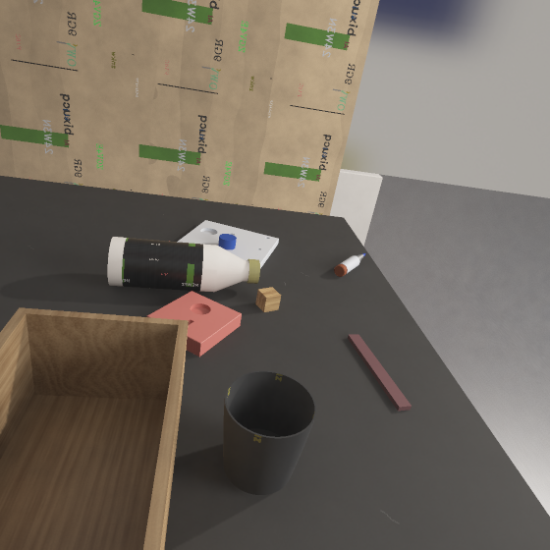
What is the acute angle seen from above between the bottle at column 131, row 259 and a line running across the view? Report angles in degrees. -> 9°
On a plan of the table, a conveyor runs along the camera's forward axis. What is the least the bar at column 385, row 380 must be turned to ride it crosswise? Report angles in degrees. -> 74°
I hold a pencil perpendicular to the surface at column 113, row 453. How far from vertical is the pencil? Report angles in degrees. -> 0°
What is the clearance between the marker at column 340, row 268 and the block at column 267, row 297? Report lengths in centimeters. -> 13.7 centimeters
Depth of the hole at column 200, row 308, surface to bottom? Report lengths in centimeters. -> 0.5 centimeters
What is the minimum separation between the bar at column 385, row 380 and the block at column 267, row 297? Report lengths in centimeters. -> 8.9 centimeters
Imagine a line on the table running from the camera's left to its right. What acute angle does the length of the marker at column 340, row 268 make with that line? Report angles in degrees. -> 56°
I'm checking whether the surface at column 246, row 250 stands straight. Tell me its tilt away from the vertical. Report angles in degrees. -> 90°
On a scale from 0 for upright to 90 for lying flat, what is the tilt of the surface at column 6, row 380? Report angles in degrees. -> 0°
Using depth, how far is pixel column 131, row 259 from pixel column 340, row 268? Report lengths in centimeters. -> 29.2 centimeters
